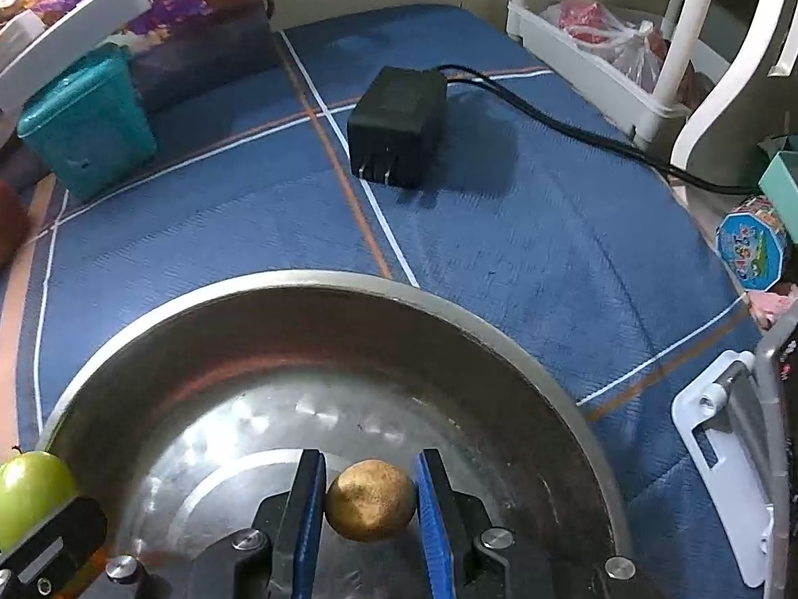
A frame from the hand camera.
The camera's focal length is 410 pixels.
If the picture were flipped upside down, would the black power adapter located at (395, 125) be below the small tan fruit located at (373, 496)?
yes

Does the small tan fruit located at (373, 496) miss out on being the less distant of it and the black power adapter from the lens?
no

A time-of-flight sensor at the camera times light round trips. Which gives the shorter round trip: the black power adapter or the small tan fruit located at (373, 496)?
the small tan fruit

